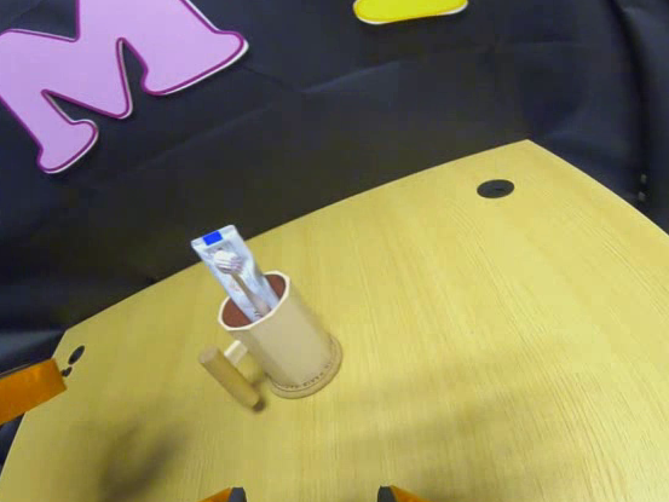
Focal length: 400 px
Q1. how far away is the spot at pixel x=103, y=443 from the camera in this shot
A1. The depth is 0.399 m.

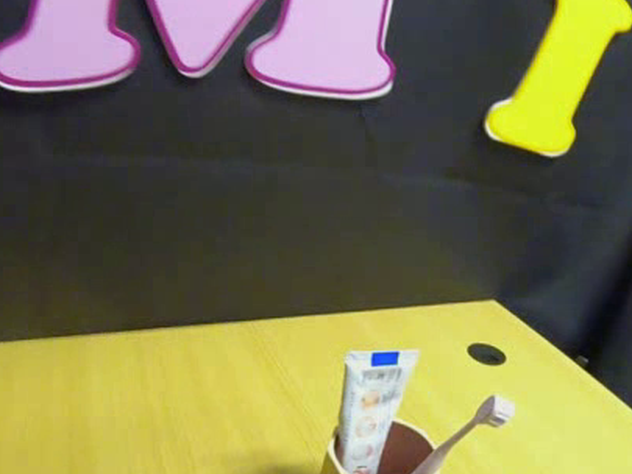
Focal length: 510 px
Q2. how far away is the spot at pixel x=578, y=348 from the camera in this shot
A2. The depth is 0.877 m.

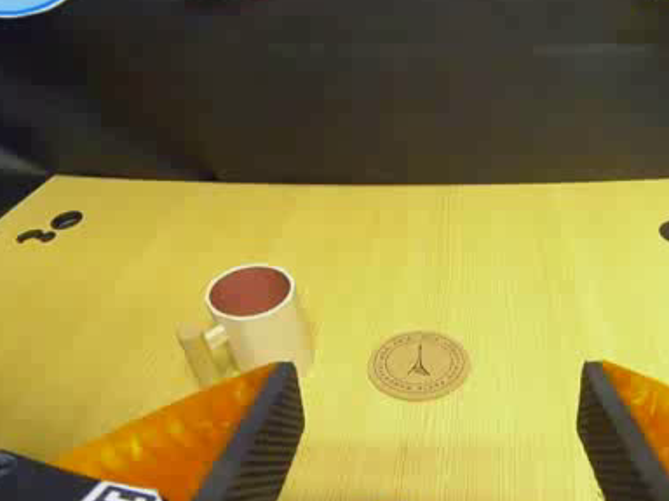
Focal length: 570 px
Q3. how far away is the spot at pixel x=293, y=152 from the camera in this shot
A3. The depth is 0.730 m.

